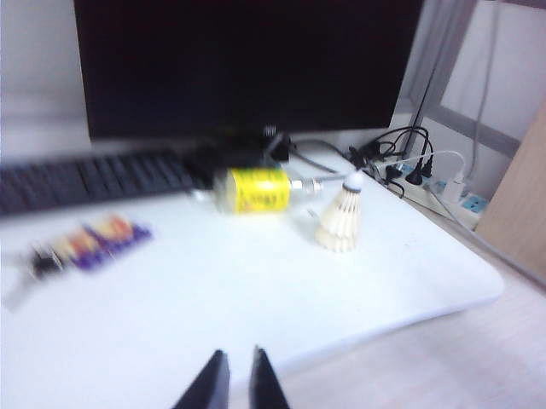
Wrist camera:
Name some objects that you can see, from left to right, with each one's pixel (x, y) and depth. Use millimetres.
black keyboard: [26, 187], 505 mm
black monitor: [151, 68], 513 mm
yellow labeled bottle: [254, 189], 561 mm
white shuttlecock: [337, 231], 526 mm
black power plug: [392, 172], 842 mm
black power plug: [415, 177], 837 mm
black power plug: [426, 171], 874 mm
white charger: [453, 190], 781 mm
white power strip: [469, 210], 774 mm

